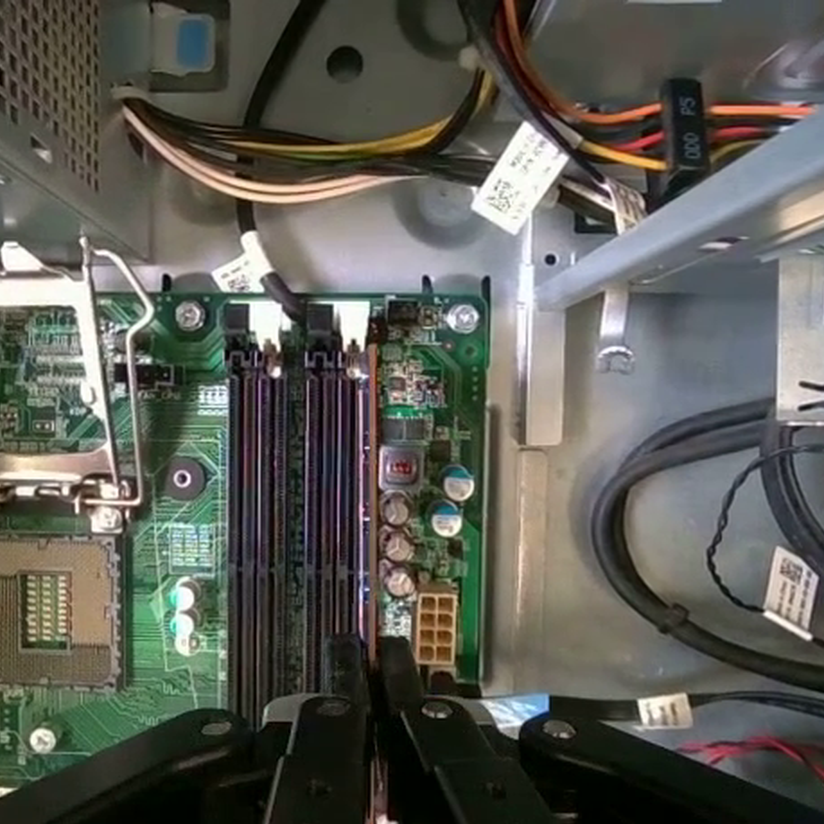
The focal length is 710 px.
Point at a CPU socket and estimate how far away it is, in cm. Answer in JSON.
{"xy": [42, 609], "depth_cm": 19.4}
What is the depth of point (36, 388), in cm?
19.2
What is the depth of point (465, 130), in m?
0.183
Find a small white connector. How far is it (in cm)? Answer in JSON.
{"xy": [429, 629], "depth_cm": 18.2}
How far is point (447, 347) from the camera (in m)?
0.188
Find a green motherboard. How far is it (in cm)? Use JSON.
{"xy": [187, 539], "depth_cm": 19.2}
